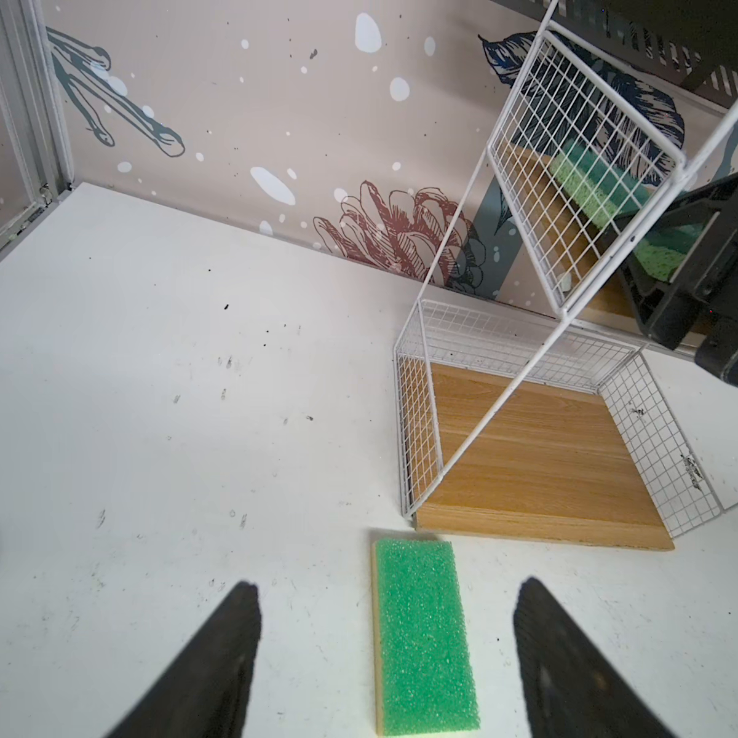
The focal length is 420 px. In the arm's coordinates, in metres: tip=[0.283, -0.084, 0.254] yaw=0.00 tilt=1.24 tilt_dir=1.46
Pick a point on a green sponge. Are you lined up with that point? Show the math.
Green sponge: at (426, 693)
Going straight down, the gripper lands at: (260, 719)
Error right in the image ≈ 0.106 m
Error up in the image ≈ 0.013 m
Image right, in the arm's axes = (cos(yaw), sin(yaw)) = (cos(0.00), sin(0.00)) = (1.000, 0.000)
Image up, in the arm's axes = (-sin(yaw), cos(yaw)) = (0.000, 1.000)
Move = error right × image right + error up × image up = 0.106 × (1.000, 0.000) + 0.013 × (0.000, 1.000) = (0.106, 0.013) m
New position = tip + move = (0.283, -0.084) + (0.106, 0.013) = (0.389, -0.071) m
Distance to move = √(0.106² + 0.013²) = 0.107 m
Lined up (within 0.02 m)? 0.107 ≥ 0.02, so no
